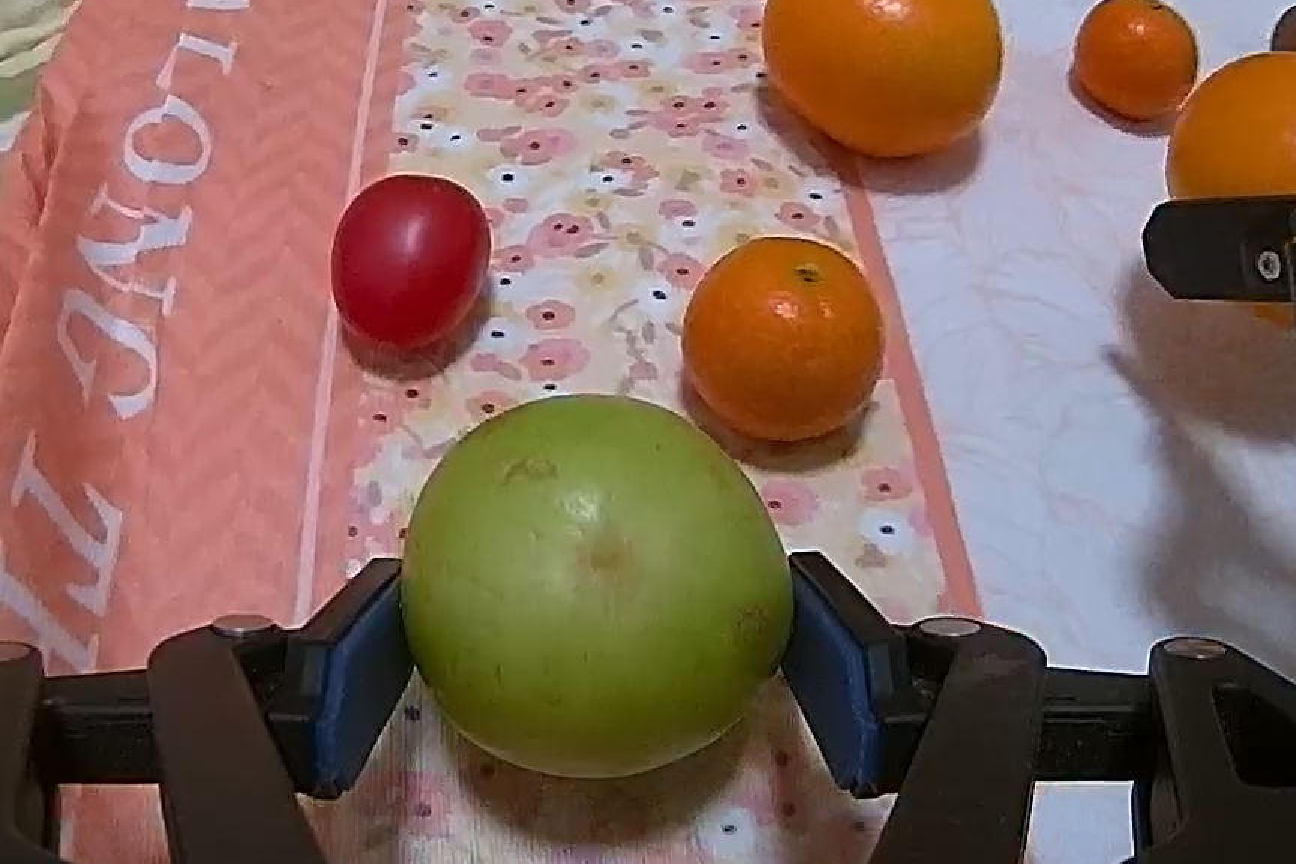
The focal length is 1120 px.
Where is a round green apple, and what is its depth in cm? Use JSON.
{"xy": [596, 585], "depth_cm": 12.0}
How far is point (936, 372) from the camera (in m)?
0.220
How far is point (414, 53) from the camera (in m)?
0.274
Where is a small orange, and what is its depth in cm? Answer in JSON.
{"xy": [779, 321], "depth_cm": 18.9}
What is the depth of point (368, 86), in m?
0.263
